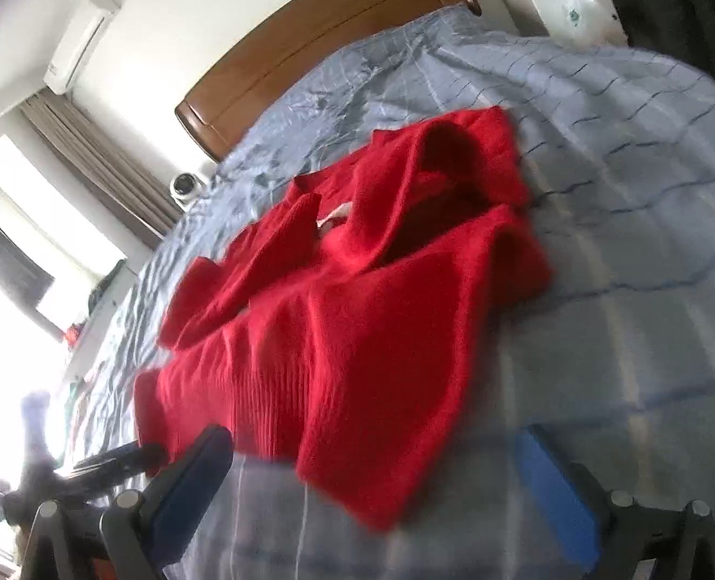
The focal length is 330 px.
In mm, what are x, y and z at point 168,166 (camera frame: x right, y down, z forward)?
(-1433, -979, 2111)

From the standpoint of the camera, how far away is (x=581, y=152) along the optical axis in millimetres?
167

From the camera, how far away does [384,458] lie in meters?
0.113

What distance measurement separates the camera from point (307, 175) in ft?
1.339

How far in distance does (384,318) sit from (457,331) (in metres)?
0.030

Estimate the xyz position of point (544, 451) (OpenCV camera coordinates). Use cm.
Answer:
(5.3, 4.4, 7.5)

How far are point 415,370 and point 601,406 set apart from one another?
71mm

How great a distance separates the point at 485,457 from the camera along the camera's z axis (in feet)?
0.322

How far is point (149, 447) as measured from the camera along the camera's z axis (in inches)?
7.78

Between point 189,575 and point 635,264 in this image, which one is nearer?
point 635,264

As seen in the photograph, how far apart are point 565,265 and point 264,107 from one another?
193.3cm

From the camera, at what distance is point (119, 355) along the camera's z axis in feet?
1.786

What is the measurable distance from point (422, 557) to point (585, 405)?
0.077 m

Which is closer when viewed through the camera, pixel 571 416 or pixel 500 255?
pixel 571 416

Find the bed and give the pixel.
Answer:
(666, 241)

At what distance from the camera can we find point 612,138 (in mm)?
154

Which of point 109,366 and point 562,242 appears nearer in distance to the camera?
point 562,242

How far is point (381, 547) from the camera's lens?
0.096 meters
